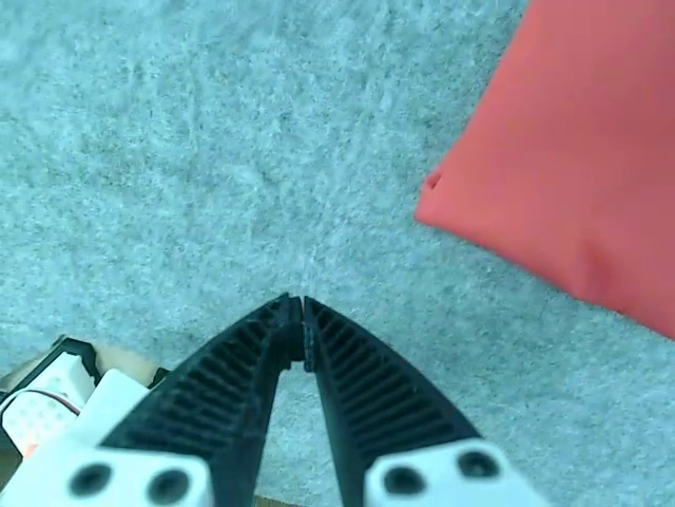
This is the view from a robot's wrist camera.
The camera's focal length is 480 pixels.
### Estimate depth: the red shirt at pixel (570, 148). A rough figure will do.
8 inches

### Do you think the spot at (290, 437) or the spot at (249, 205) is closer to the camera?
the spot at (249, 205)

### Let me check the distance from the red shirt at pixel (570, 148) to the spot at (108, 217). A rough figure will do.
8 inches

### Is the spot at (108, 217) at less than 5 inches from the camera? Reply YES or NO.
NO

### Now find how far the spot at (290, 437) is from the spot at (262, 270). A rough figure will do.
4 inches

### Find the distance between the spot at (558, 281) and the spot at (182, 96). A rough figure will do.
7 inches

### What is the depth value of the spot at (182, 96)? A rough figure will do.
8 inches

